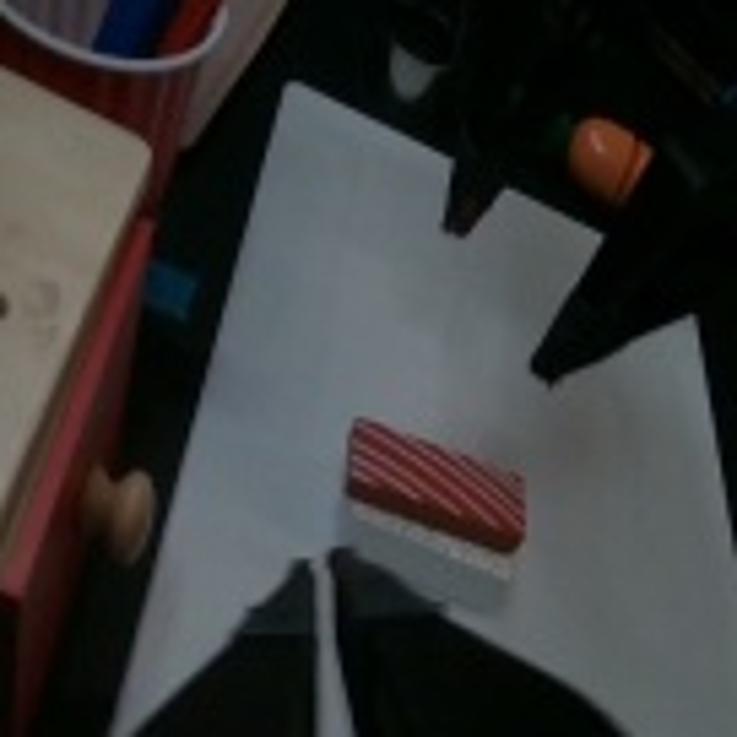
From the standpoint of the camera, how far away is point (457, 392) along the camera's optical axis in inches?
16.91

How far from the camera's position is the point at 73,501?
0.24 meters

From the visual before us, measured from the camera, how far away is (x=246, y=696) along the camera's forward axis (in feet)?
0.31

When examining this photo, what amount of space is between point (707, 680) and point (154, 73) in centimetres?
31.0

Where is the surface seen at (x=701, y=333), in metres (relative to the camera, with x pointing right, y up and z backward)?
(0.204, 0.015, -0.540)

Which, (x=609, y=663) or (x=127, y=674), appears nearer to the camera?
(x=127, y=674)

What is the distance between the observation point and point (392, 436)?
0.36 metres

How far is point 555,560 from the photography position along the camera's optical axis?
395 millimetres

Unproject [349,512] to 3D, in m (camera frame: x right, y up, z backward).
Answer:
(-0.008, -0.045, -0.348)

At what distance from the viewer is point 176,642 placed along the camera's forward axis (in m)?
0.30

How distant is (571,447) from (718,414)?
116 millimetres

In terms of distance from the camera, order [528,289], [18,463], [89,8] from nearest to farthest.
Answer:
[18,463] → [89,8] → [528,289]

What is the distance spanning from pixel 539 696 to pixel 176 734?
0.04 meters

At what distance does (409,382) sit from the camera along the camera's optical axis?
0.42m

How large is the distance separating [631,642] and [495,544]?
0.08 m

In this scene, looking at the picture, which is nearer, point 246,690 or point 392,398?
point 246,690

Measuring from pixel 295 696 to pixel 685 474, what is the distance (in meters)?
0.41

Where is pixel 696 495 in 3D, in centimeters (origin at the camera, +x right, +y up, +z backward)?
(17.2, -5.1, -45.7)

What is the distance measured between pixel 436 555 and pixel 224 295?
14.0cm

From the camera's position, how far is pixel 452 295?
46.9 centimetres

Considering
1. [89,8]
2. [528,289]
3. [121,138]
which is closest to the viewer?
[121,138]

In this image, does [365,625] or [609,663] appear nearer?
[365,625]

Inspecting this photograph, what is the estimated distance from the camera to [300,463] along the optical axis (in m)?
0.37
